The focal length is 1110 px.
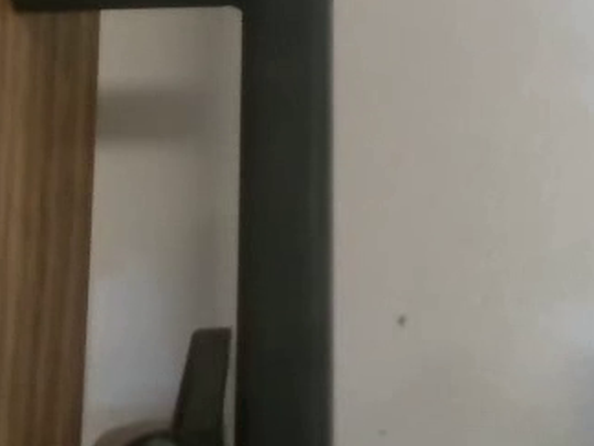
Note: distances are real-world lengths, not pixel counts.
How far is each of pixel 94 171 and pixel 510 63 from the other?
0.094m

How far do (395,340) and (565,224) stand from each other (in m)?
0.043

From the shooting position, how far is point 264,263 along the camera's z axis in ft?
0.566

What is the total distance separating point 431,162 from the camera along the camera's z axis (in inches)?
9.40

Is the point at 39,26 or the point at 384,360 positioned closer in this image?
the point at 39,26

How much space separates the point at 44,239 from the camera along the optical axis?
0.686 feet

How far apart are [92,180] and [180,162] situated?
0.065ft

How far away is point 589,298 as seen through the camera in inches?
9.15

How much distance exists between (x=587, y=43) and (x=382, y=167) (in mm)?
52

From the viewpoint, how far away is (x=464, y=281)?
0.235 meters

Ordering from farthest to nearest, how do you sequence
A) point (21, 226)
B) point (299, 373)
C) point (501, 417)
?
point (501, 417) > point (21, 226) > point (299, 373)

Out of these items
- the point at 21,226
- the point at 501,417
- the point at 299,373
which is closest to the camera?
the point at 299,373

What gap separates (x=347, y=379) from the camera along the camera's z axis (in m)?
0.235

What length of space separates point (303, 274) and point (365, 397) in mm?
68

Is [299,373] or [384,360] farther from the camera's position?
[384,360]

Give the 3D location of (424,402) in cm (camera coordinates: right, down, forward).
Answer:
(2.6, 3.7, 23.2)

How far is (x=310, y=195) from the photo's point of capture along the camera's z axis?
6.90 inches

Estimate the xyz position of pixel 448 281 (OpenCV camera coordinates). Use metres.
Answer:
(0.032, 0.012, 0.235)

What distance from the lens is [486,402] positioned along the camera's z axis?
23.1 centimetres

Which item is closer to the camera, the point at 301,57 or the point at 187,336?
the point at 301,57

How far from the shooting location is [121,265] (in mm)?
241

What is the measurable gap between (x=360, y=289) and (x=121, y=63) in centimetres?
7.4

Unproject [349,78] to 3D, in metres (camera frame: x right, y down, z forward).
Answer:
(0.012, -0.032, 0.243)
